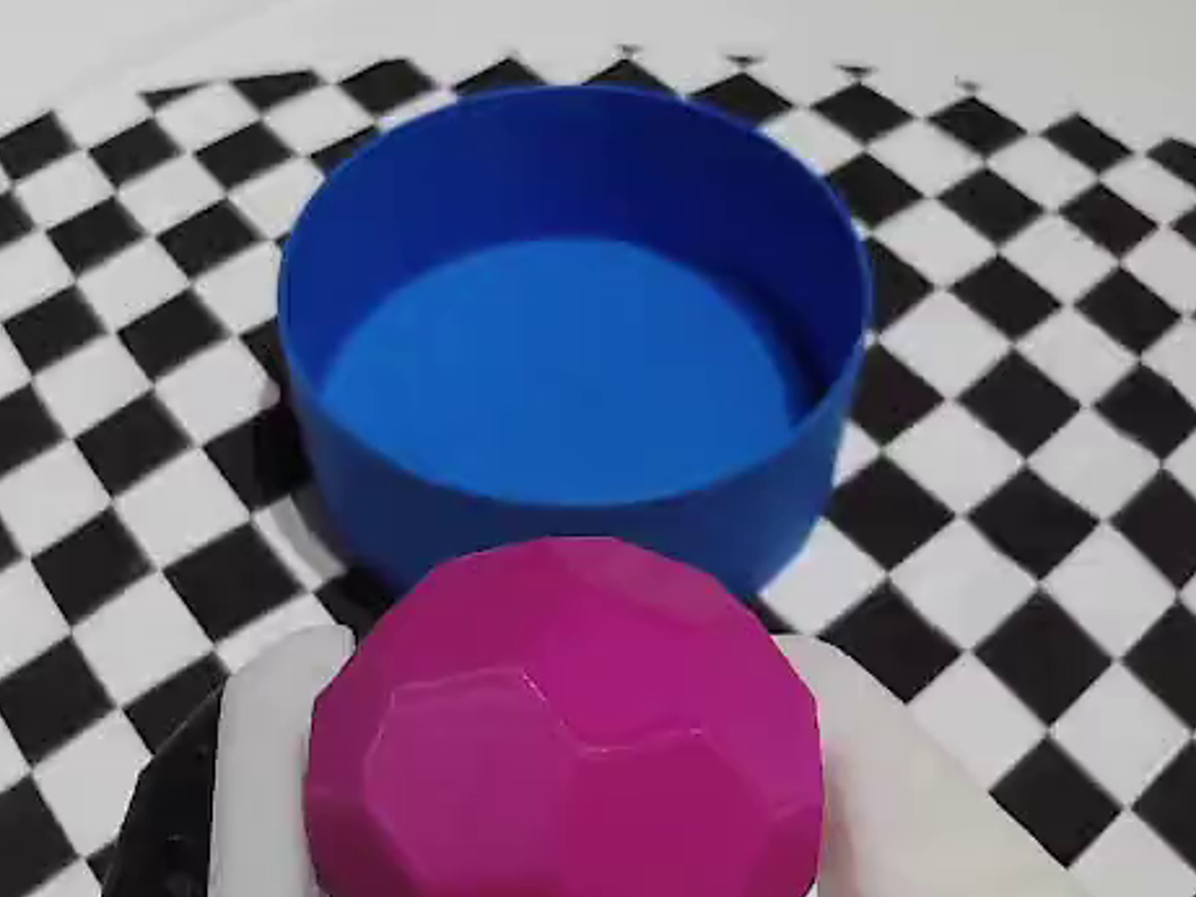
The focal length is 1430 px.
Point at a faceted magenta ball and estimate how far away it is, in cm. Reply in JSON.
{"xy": [566, 784], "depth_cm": 8.5}
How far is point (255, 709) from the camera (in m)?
0.105
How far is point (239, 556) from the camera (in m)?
0.242
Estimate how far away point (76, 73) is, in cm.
32.8
